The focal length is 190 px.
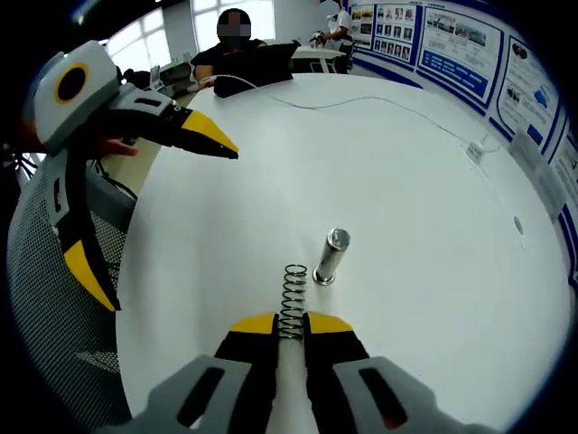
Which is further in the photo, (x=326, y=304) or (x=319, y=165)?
(x=319, y=165)

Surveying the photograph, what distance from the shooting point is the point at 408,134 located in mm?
262

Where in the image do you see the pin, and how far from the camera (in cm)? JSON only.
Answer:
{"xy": [331, 256], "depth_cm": 9.5}

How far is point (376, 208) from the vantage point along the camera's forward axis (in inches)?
6.74

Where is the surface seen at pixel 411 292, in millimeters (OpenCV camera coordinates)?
(96, 55, 125)

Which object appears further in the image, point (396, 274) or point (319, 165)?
point (319, 165)

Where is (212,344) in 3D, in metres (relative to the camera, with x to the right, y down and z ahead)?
(-0.057, 0.086, 0.108)

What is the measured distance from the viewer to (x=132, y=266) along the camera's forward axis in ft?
0.457

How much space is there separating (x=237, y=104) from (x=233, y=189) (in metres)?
0.267

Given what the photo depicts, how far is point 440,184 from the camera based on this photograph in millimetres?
192

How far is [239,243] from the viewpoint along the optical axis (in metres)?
0.154

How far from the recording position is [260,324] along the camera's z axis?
0.086 m

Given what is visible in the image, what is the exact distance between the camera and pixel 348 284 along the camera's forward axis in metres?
0.133

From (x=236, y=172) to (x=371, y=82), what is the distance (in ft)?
1.949

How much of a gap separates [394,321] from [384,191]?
130mm

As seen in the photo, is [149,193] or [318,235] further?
[149,193]

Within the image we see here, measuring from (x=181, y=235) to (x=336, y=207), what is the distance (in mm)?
148

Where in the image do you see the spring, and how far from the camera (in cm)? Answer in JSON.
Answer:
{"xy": [293, 294], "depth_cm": 13.0}

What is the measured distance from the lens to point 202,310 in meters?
0.122
